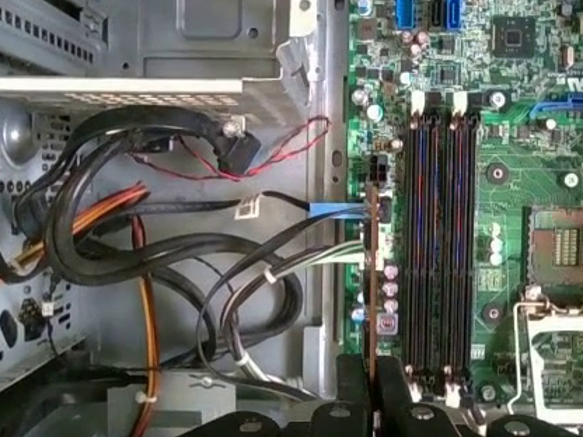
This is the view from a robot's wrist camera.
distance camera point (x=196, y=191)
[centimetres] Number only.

30.8

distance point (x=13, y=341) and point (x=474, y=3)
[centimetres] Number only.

27.7

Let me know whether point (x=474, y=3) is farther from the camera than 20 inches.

no

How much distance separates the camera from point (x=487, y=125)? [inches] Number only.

11.1

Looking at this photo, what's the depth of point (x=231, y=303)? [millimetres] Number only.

248

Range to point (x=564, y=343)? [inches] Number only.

11.4

